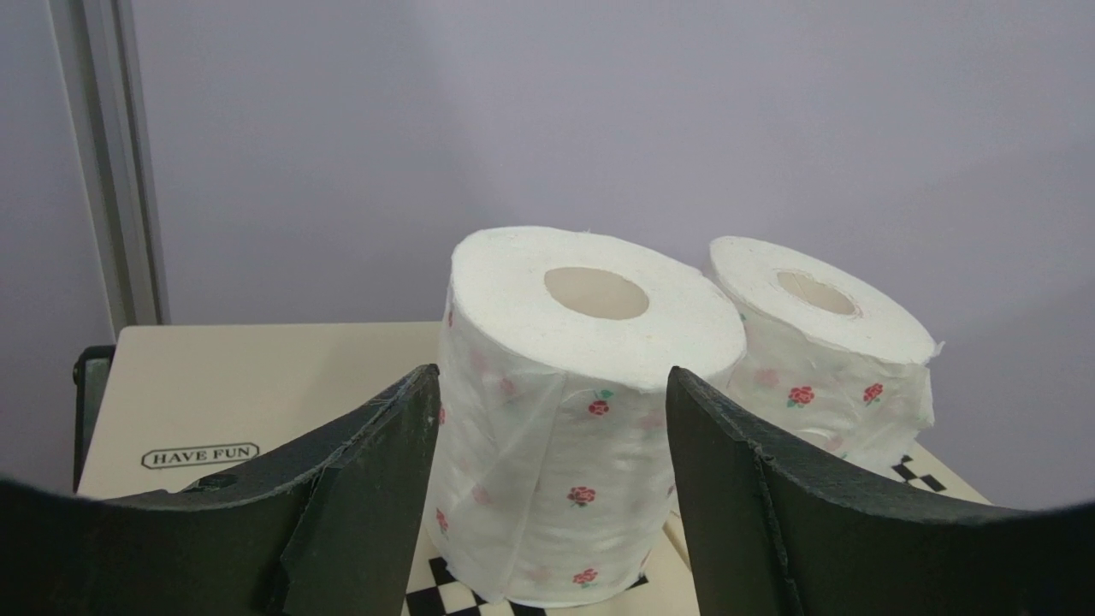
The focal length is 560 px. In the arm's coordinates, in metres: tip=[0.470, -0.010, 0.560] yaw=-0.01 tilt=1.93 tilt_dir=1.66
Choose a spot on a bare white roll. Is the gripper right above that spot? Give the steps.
Bare white roll: at (549, 497)
Spot straight below the gripper: (552, 383)
Gap right in the image ≈ 0.012 m
Gap up in the image ≈ 0.009 m (as if seen from straight overhead; perspective puts the point's pixel below the landing spot)
Image right, in the arm's axes = (cos(yaw), sin(yaw)) = (cos(-0.01), sin(-0.01)) = (1.000, -0.010)
Image up, in the arm's axes = (-sin(yaw), cos(yaw)) = (0.010, 1.000)
Move = gap right * image right + gap up * image up = 0.012 * (1.000, -0.010) + 0.009 * (0.010, 1.000) = (0.012, 0.009) m
Goal = tip + move = (0.470, -0.010) + (0.012, 0.009) = (0.482, -0.001) m
Length of the move = sqrt(0.012^2 + 0.009^2) = 0.015 m
Lined up (within 0.02 m)? 0.015 < 0.02, so yes
